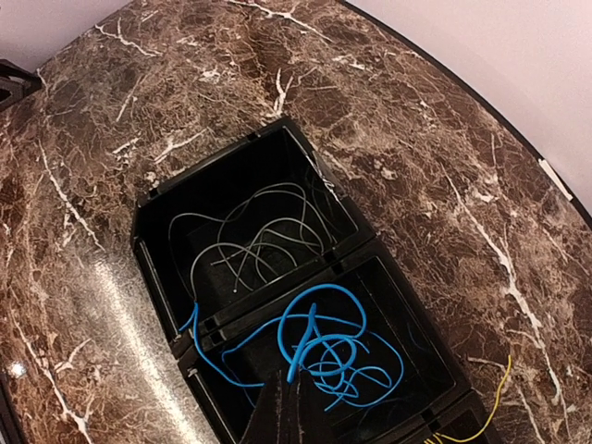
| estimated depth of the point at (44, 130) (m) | 0.400 |
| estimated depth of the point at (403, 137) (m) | 0.316 |
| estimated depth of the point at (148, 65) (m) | 0.412 |
